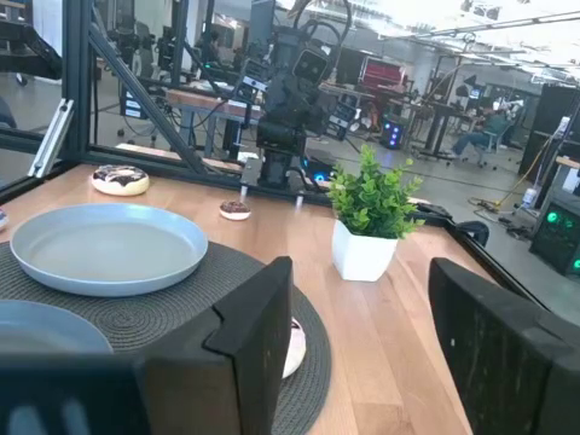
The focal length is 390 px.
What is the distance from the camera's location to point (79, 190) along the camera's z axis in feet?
1.996

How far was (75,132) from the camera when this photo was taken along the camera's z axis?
715mm

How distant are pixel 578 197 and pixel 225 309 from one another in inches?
173.10

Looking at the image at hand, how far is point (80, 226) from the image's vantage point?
0.482 meters

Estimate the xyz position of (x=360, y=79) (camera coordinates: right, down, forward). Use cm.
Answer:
(69.4, -135.0, 380.3)

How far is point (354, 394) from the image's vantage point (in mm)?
325

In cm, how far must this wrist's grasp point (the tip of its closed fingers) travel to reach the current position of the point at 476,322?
3.6

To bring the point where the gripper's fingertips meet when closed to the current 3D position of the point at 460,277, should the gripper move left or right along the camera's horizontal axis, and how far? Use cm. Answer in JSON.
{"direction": "right", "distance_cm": 2.1}

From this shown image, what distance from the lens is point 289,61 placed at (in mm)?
599

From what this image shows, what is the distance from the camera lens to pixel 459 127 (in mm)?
3899

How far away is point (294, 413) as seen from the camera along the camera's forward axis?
0.293 metres

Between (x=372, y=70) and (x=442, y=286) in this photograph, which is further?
(x=372, y=70)

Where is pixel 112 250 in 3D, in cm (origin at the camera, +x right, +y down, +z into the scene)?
(-19.6, 3.7, 45.4)

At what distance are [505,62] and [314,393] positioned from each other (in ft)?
14.172

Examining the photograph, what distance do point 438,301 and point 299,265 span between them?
1.401ft

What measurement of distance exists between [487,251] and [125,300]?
568 mm

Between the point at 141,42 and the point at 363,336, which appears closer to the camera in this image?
the point at 363,336

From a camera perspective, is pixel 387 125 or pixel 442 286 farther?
pixel 387 125

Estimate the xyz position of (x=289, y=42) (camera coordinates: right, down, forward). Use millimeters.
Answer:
(0, -267, 602)

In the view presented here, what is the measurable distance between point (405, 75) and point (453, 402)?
153.88 inches

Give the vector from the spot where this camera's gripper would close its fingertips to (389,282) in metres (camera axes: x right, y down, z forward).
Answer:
(0.117, 0.069, 0.418)

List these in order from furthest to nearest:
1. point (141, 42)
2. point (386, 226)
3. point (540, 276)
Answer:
point (540, 276) → point (141, 42) → point (386, 226)

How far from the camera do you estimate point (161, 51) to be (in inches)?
96.65

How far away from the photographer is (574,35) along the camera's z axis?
3.523 metres

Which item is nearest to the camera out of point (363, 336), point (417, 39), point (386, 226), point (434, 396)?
point (434, 396)

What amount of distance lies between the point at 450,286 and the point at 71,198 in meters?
0.597

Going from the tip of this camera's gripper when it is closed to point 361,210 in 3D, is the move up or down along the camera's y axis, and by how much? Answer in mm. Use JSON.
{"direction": "up", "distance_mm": 27}
